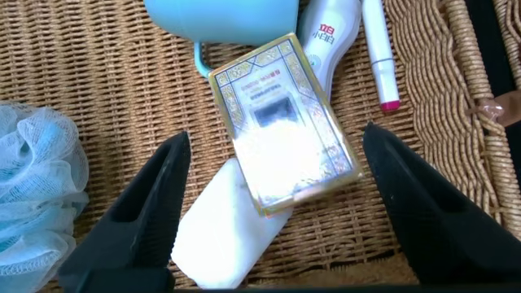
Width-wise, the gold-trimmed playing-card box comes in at 56 millimeters.
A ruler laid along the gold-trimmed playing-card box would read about 89 millimeters.
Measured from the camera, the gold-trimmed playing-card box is 141 millimeters away.
